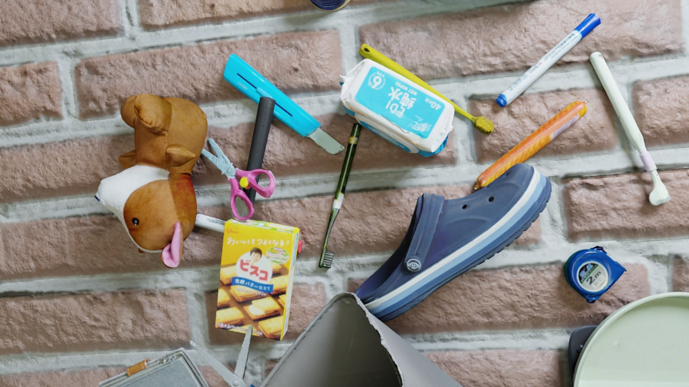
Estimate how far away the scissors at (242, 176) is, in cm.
61.1
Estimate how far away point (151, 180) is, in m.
0.523
